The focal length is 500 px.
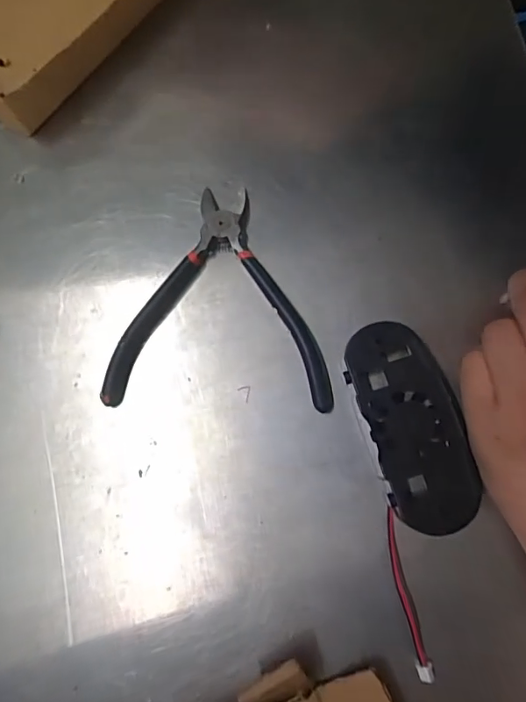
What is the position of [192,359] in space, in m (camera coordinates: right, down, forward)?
(-0.042, 0.005, 0.300)

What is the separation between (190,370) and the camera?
0.982 feet

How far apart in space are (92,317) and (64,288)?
2.7cm

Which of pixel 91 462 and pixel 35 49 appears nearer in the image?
pixel 91 462

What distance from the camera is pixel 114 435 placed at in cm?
29.8

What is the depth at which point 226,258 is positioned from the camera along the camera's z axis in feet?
1.027

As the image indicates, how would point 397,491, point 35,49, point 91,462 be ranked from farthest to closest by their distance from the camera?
point 35,49 > point 91,462 > point 397,491

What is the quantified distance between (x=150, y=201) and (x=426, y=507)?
12.86 inches

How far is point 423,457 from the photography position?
27.1 cm

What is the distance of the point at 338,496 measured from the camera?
0.284 m

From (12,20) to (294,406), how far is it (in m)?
0.344

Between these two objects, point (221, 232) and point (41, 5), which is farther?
point (41, 5)

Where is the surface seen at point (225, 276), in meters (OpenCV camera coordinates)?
(-0.023, -0.046, 0.310)

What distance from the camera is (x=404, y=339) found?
0.933 ft

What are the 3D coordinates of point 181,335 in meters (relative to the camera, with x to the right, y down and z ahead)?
(-0.049, -0.009, 0.304)

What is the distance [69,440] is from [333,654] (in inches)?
7.47

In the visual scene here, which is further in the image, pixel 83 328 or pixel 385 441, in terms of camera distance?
pixel 83 328

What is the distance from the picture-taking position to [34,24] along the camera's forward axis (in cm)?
35.9

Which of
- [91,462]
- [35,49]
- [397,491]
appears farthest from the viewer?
[35,49]

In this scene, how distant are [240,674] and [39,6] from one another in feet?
1.502

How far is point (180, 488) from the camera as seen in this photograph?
0.289 m

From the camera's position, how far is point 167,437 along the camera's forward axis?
0.294 metres

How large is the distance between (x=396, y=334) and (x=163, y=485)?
15.9cm
